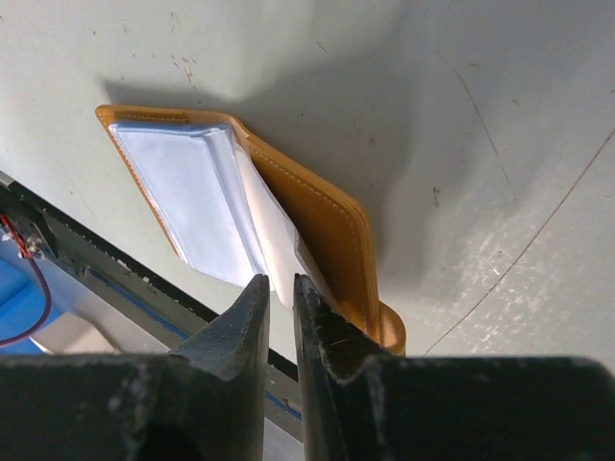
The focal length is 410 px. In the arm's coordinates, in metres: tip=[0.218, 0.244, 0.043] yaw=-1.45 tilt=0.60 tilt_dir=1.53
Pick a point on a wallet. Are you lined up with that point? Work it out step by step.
Wallet: pixel (308, 201)
Spot straight below the gripper: (325, 228)
Gap right in the picture ≈ -0.001 m
Gap up in the picture ≈ 0.022 m
Picture right, in the arm's axes = (cos(yaw), sin(yaw)) = (cos(-1.45), sin(-1.45)) = (0.121, -0.993)
Picture up, in the arm's axes = (-sin(yaw), cos(yaw)) = (0.993, 0.121)
Move = gap right × picture right + gap up × picture up = -0.001 × (0.121, -0.993) + 0.022 × (0.993, 0.121) = (0.022, 0.004) m
Target = tip + move = (0.218, 0.244) + (0.022, 0.004) = (0.240, 0.248) m
Length of the move = √(0.022² + 0.004²) = 0.022 m
Lined up (within 0.02 m)? 0.022 ≥ 0.02, so no
